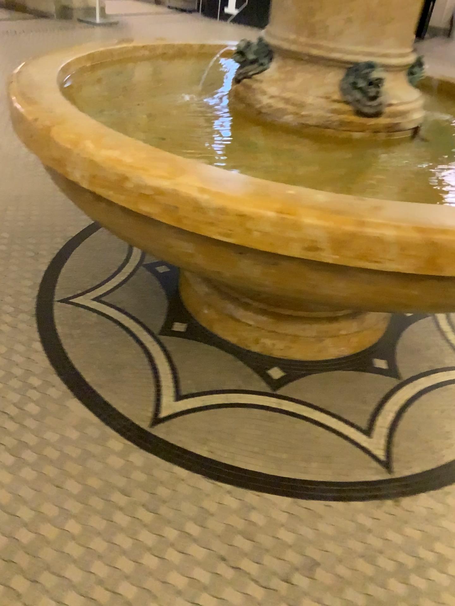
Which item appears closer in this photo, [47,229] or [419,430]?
[419,430]

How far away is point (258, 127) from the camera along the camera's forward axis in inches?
61.7

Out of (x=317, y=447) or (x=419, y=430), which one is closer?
(x=317, y=447)

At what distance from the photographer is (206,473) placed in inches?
52.8

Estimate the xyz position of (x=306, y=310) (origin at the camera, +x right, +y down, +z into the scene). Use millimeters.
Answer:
(253, 44, 1601)

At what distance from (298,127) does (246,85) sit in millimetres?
251

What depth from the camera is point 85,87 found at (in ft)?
5.69

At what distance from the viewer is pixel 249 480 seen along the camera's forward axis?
134 centimetres

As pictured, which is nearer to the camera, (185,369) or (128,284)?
(185,369)

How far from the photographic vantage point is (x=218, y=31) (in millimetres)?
2412

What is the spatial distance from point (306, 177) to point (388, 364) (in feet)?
2.48

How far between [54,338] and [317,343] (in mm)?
903

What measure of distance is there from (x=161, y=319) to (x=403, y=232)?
114 cm

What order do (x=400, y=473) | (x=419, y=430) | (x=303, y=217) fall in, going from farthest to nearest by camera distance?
1. (x=419, y=430)
2. (x=400, y=473)
3. (x=303, y=217)

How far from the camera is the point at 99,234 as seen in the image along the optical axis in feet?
7.66

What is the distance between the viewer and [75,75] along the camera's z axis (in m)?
1.78

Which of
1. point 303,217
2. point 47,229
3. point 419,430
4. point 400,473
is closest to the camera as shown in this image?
point 303,217

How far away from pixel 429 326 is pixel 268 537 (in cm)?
113

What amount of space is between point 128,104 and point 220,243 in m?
0.91

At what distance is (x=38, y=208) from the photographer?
2469 mm

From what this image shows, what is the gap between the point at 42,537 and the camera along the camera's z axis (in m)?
1.16

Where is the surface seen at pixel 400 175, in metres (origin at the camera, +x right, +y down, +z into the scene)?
(0.50, -0.35, 1.44)

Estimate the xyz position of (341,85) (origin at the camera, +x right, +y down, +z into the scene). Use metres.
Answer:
(0.33, -0.60, 1.42)
